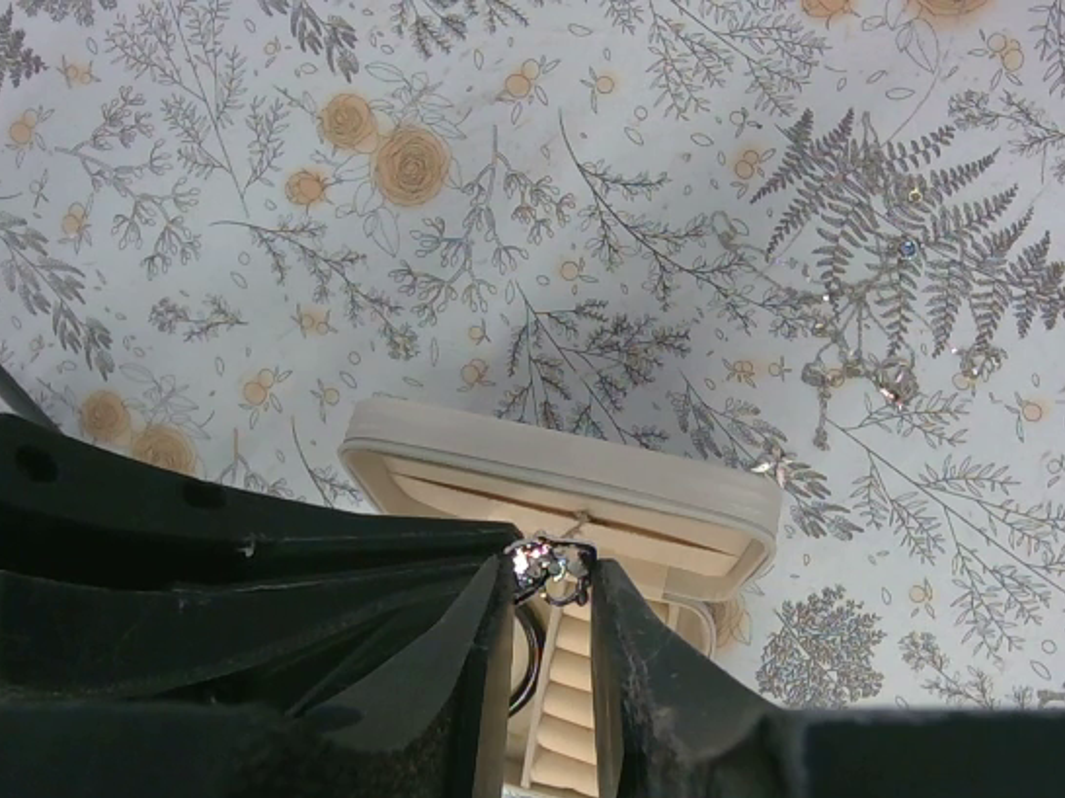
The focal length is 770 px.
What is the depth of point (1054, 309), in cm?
33.9
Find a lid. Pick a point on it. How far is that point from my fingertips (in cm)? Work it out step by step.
Where the fingertips would meet: at (553, 572), depth ≈ 14.9 cm
Lid: at (720, 512), depth ≈ 24.7 cm
Forward = object depth - fingertip depth = 24.7 - 14.9 = 9.8 cm
Right of the fingertips ≈ 5.3 cm
Down from the fingertips ≈ -0.7 cm
Total distance = √(forward² + right² + down²) = √(9.8² + 5.3² + (-0.7)²) = 11.2 cm
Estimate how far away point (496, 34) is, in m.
0.37
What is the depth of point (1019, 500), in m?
0.34
